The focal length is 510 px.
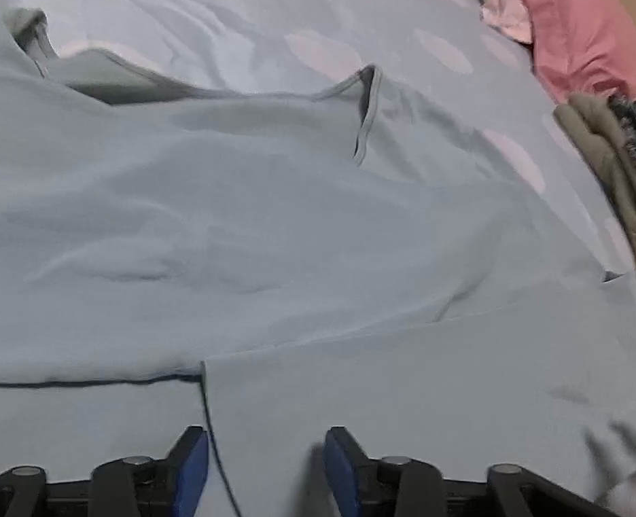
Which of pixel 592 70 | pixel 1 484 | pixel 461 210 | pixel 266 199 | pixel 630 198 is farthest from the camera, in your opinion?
pixel 592 70

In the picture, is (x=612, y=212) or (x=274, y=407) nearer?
(x=274, y=407)

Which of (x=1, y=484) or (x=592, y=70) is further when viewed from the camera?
(x=592, y=70)

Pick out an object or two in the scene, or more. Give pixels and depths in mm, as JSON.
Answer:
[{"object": "grey-blue T-shirt", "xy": [105, 219], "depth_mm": 185}]

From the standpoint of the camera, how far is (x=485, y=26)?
0.656m

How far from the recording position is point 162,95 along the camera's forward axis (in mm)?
242

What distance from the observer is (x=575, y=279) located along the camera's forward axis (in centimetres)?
33.4

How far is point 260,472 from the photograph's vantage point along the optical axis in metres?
0.159

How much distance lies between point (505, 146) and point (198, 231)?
321mm

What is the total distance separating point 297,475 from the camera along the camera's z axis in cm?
16.3

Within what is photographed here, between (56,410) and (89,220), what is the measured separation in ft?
0.248

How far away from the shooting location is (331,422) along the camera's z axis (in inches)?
7.04

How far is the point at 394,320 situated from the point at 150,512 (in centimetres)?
15.4

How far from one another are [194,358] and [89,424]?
4.3cm

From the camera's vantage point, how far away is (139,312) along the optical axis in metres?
0.170

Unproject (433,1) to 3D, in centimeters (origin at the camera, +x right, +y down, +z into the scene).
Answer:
(15.6, -34.1, 60.0)

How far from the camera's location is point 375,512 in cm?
9.5

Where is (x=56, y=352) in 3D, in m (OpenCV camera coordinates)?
(-0.084, 0.029, 0.147)
